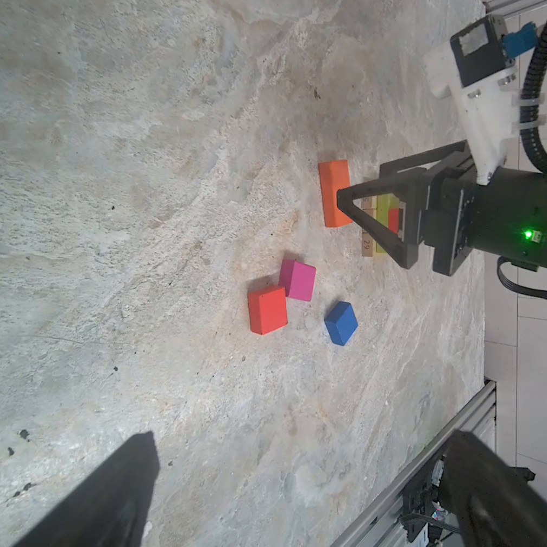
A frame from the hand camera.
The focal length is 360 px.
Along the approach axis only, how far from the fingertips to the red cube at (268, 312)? Roughly 17.7 cm ahead of the tips.
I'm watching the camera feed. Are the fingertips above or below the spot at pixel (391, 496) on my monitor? In the picture, the fingertips are above the spot at pixel (391, 496).
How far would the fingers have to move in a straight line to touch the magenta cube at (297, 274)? 22.4 cm in a straight line.
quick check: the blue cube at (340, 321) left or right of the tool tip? My answer: right.
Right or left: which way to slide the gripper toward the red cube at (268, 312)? Left.
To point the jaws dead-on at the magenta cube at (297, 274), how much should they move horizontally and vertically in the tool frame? It's 0.1 cm left and 7.8 cm down in the gripper's frame.
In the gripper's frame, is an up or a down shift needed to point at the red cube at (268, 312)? In the end effector's frame, pointing straight at the red cube at (268, 312) requires the gripper to move down.
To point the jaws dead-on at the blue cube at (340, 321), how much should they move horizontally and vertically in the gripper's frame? Aligning the claw with the blue cube at (340, 321) in the end effector's frame takes 4.2 cm right and 14.4 cm down.
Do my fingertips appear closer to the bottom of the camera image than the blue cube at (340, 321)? Yes.
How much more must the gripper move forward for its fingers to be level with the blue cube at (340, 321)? Something like 23.2 cm.
